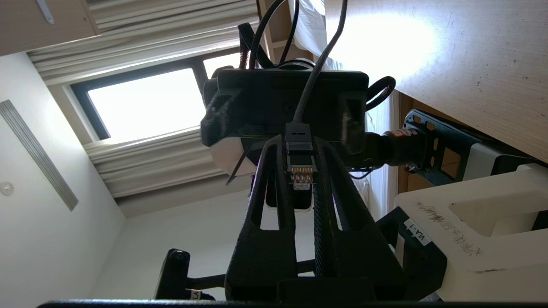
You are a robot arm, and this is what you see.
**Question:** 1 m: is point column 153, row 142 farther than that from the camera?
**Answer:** Yes.

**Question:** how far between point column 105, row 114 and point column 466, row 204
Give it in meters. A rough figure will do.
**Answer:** 3.10

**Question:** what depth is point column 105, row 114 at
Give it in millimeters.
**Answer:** 2728

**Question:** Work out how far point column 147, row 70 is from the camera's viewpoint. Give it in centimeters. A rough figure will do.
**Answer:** 261

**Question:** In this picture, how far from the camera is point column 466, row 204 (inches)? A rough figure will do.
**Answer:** 14

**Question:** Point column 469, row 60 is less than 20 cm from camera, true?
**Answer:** No.

